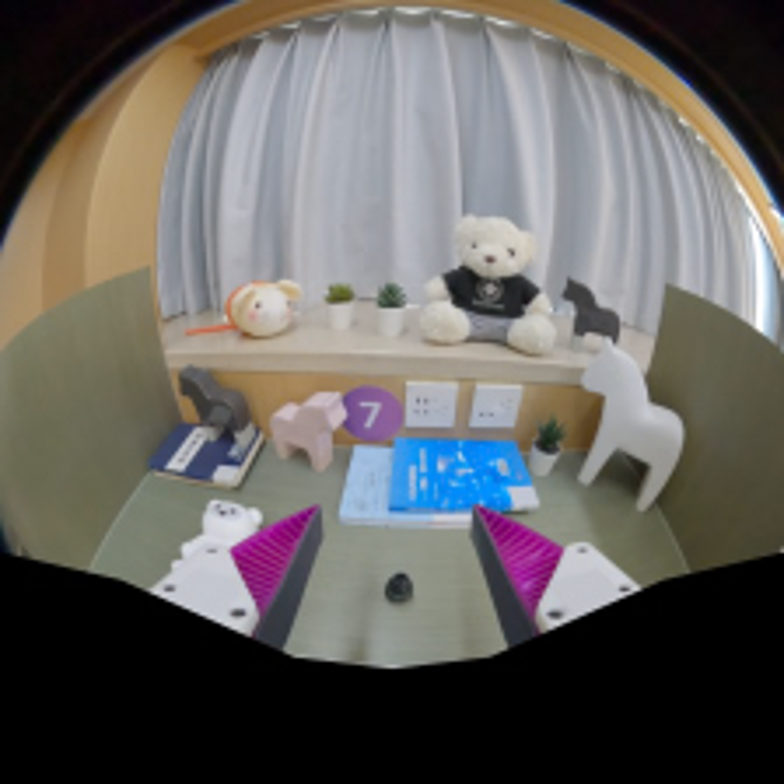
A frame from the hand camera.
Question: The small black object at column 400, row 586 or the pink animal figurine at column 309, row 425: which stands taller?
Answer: It's the pink animal figurine.

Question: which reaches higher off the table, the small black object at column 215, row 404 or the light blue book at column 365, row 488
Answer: The small black object is taller.

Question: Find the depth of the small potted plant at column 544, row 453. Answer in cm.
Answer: Somewhere near 49.2 centimeters.

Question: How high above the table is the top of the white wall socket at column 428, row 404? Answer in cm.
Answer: Its top is 14.3 centimeters up.

